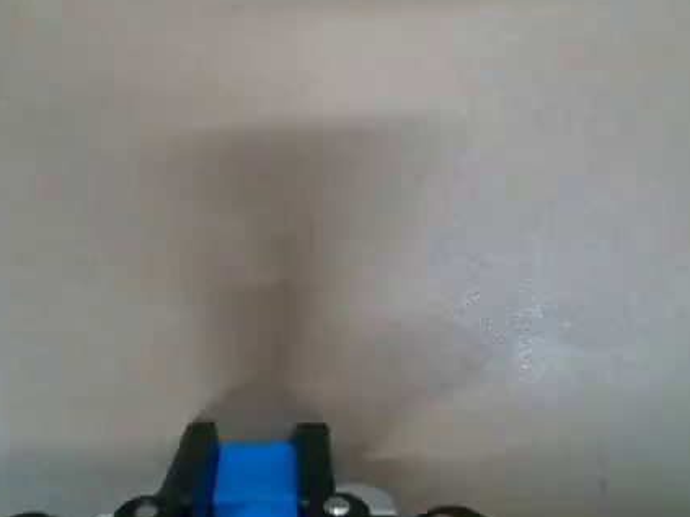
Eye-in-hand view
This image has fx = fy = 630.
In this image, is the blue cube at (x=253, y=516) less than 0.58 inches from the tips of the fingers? Nope
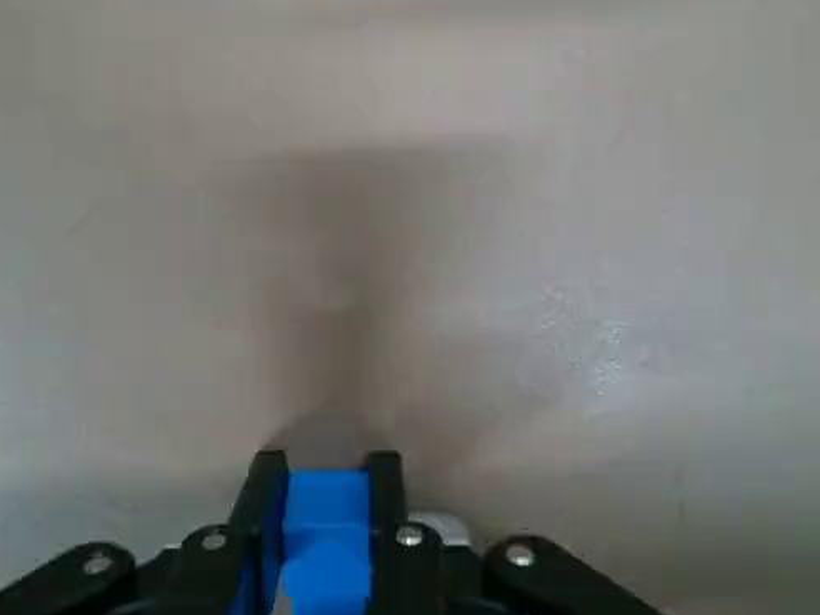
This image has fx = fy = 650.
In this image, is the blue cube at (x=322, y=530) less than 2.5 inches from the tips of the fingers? Yep
